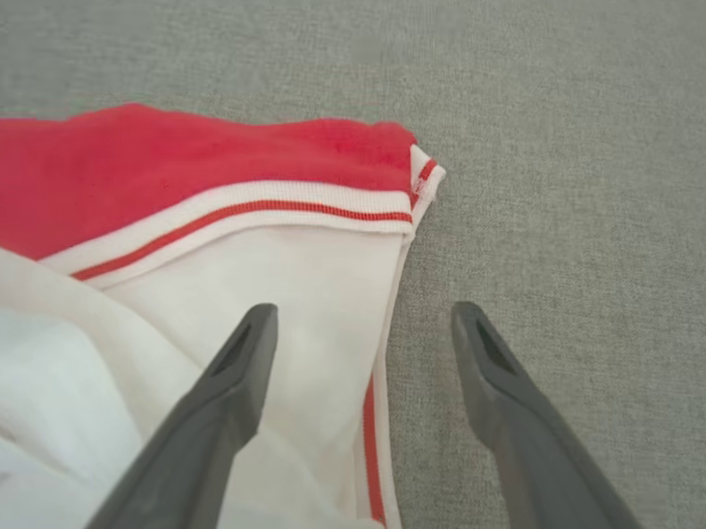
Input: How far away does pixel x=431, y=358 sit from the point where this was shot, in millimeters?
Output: 136 mm
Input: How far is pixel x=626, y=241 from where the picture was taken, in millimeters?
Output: 159 mm
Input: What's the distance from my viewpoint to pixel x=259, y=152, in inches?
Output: 5.5 in
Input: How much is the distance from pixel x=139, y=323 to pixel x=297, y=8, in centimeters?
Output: 17.0 cm
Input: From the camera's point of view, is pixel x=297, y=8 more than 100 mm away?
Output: Yes
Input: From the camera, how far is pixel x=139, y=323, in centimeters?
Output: 11.8 cm
